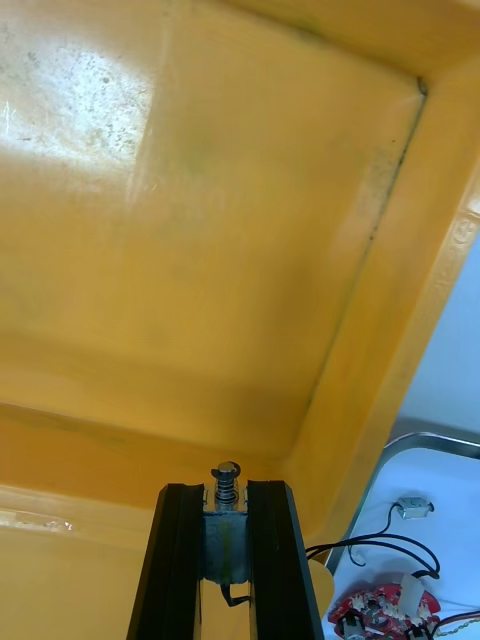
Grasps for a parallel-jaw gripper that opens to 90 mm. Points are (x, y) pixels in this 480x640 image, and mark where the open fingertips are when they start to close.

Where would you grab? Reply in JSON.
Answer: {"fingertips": [[411, 521], [417, 488]]}

